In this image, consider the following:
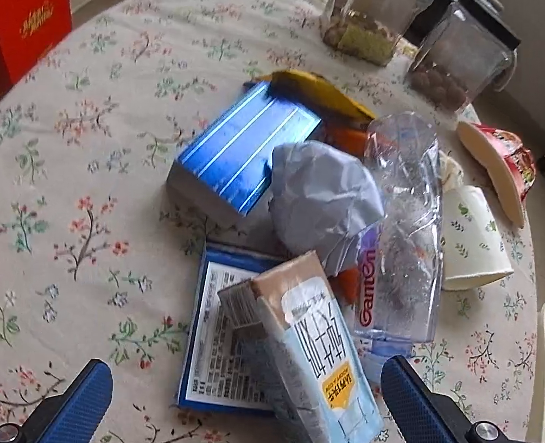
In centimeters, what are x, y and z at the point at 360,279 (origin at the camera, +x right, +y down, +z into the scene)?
(5.6, 3.6, 20.7)

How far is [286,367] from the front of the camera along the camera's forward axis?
0.151m

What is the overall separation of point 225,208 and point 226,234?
31 millimetres

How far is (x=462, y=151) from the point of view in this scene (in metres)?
0.370

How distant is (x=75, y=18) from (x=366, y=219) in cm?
95.1

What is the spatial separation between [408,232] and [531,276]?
27.5 centimetres

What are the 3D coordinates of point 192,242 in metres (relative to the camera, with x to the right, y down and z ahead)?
(-0.052, 0.013, 0.215)

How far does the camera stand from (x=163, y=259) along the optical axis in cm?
20.5

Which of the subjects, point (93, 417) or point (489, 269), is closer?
point (93, 417)

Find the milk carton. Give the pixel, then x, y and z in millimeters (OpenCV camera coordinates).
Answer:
(308,372), at (19, 74, 153)

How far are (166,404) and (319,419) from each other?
3.49 inches

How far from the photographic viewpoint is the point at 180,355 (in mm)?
182

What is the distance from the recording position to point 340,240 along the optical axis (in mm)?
184

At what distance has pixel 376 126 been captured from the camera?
8.81 inches

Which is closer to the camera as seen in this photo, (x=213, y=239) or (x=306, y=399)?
(x=306, y=399)

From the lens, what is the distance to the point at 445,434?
0.066 meters

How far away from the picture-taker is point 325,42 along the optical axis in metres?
0.379

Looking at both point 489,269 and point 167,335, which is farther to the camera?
point 489,269
